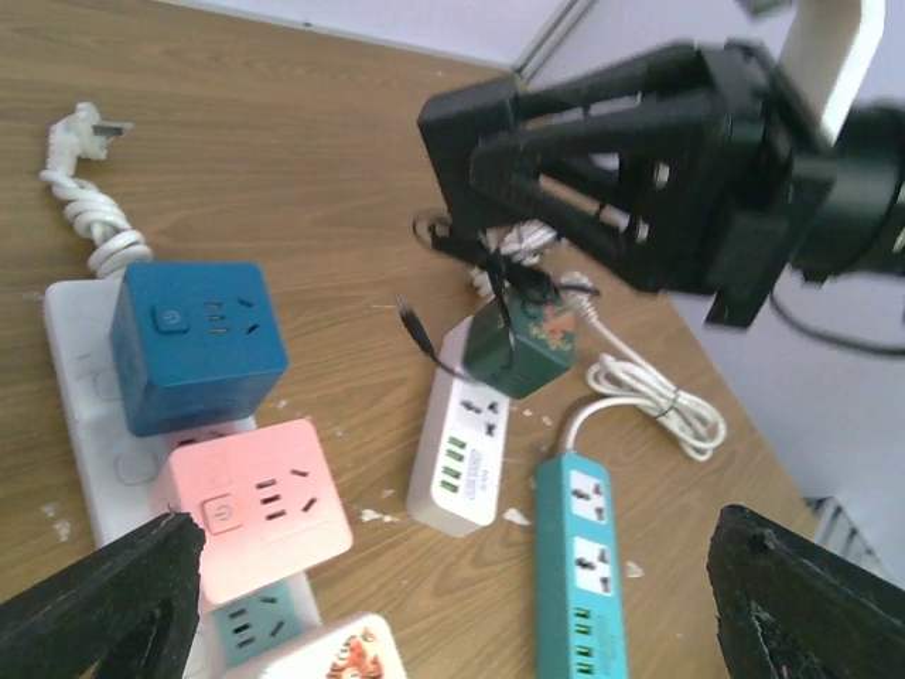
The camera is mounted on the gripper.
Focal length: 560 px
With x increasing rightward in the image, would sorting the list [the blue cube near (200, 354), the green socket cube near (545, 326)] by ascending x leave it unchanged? yes
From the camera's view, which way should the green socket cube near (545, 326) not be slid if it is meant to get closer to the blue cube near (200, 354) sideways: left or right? right
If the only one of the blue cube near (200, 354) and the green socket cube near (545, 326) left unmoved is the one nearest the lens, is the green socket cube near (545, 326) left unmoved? no
